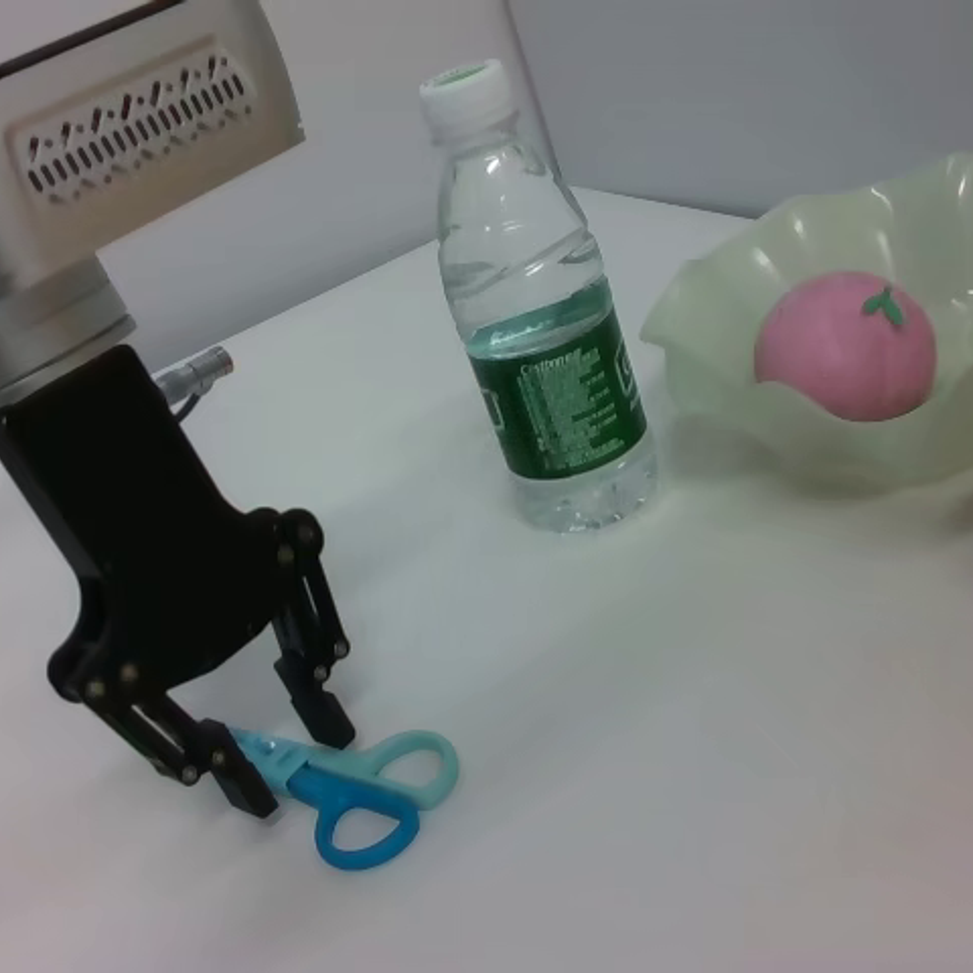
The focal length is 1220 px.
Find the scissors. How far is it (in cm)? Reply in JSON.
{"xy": [337, 781], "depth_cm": 39.3}
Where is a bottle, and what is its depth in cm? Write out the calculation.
Position in the image: (521, 272)
Edge pixels: (455, 69), (606, 523)
Size in the image = √((606 − 455)² + (523 − 69)²) = 478 px
Real size ≈ 17.8 cm
Depth = focal length × real size / size in the image = 1220 × 17.8 / 478 = 45.4 cm
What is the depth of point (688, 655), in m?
0.403
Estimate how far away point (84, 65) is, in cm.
27.0
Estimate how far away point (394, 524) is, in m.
0.544
